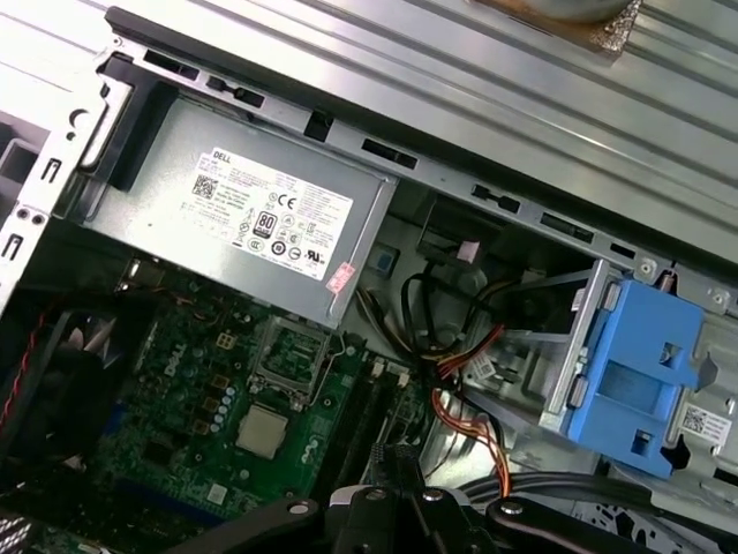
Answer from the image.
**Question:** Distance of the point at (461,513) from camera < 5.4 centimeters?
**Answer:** No

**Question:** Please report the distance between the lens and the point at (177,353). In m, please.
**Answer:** 0.353 meters.

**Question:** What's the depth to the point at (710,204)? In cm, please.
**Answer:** Approximately 40.4 centimeters.

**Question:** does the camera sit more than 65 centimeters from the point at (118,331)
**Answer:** No

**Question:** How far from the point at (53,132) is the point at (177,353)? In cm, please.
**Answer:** 19.3 centimeters or so.

